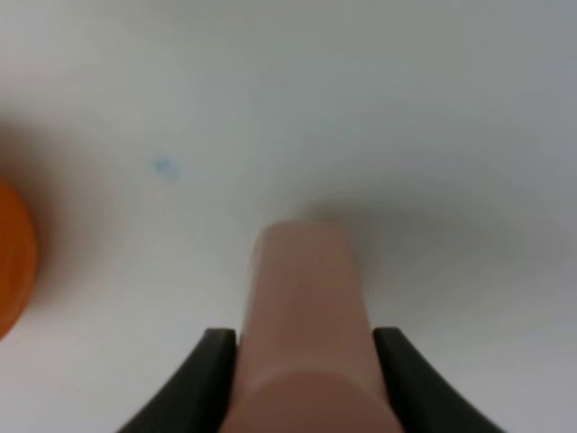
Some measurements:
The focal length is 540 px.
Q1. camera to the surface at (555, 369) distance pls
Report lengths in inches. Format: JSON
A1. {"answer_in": 3.8}

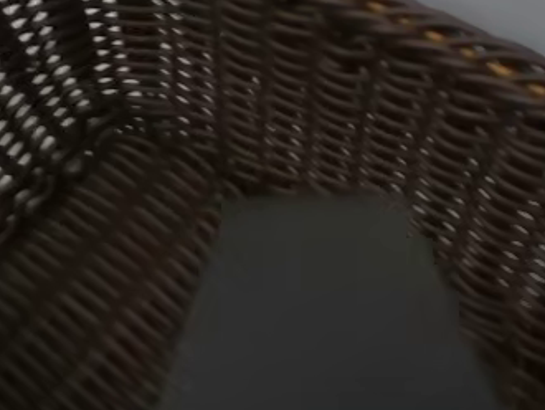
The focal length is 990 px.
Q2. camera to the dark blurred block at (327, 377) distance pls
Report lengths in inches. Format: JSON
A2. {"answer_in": 3.7}

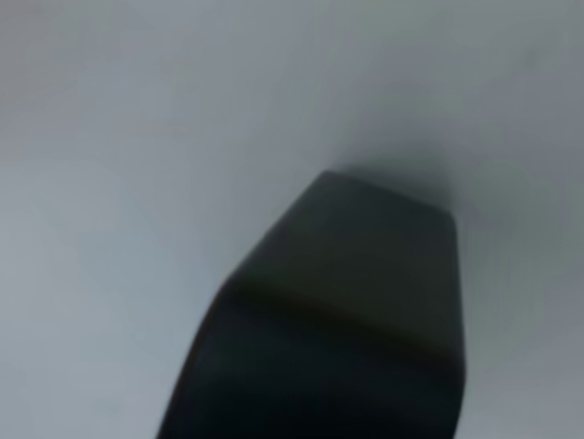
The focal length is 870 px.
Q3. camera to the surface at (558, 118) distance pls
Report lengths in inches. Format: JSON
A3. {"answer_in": 7.5}

